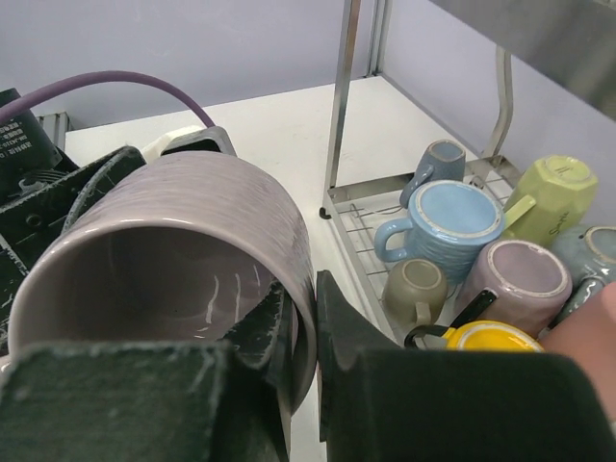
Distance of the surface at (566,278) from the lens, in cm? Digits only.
33.7

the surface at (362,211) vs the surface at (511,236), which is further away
surface at (362,211)

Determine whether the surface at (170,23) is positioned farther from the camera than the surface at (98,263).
yes

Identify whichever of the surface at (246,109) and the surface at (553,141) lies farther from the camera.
surface at (246,109)

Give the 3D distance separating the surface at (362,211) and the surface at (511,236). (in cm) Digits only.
21.5

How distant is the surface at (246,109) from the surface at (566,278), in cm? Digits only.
65.6

